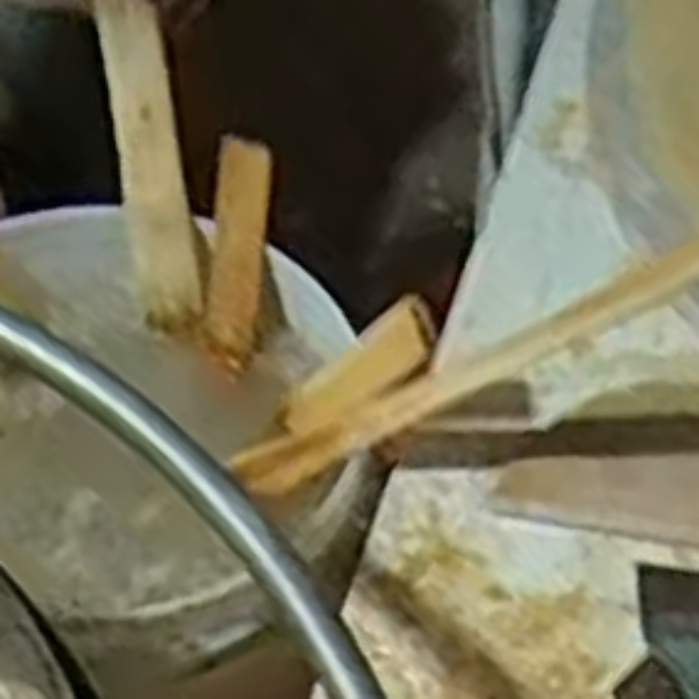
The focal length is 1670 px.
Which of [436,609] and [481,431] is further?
[481,431]

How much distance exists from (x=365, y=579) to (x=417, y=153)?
4.014 feet

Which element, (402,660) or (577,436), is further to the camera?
(577,436)

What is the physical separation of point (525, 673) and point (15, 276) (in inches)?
15.10

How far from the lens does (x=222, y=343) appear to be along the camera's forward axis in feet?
3.235

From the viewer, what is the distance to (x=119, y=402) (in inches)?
27.16

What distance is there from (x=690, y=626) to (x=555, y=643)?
0.223ft

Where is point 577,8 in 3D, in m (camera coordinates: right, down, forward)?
(0.156, -0.232, 1.154)

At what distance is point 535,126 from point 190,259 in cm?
26.3

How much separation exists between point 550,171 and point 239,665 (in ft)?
1.251

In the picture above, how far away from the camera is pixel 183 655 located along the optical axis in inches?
32.19

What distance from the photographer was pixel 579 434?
2.980 feet

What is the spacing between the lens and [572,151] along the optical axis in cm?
106.3

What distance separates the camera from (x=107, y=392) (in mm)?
693

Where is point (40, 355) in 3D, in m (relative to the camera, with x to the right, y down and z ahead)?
(-0.127, 0.003, 0.710)

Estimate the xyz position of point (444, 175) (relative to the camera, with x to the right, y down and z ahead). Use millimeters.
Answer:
(113, -204, 1997)

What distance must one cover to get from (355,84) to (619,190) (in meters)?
1.092

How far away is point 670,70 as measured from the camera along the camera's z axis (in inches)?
40.50

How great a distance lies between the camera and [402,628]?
2.663 feet

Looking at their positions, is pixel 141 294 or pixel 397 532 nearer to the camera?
pixel 397 532

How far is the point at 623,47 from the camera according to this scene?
1.045m
